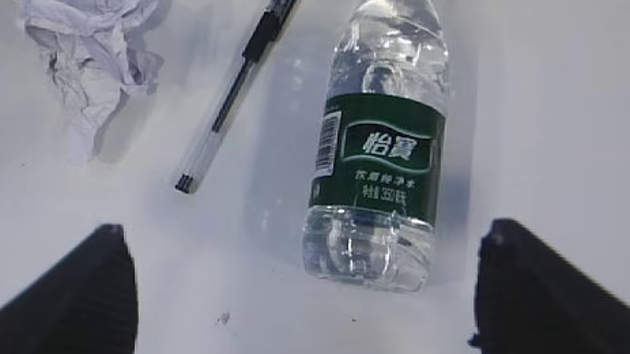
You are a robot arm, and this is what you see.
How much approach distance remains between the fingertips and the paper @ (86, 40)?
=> 0.235 meters in the pointing direction.
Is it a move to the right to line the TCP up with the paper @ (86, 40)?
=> no
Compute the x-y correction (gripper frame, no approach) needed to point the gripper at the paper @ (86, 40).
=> It's 0.108 meters to the left and 0.042 meters down.
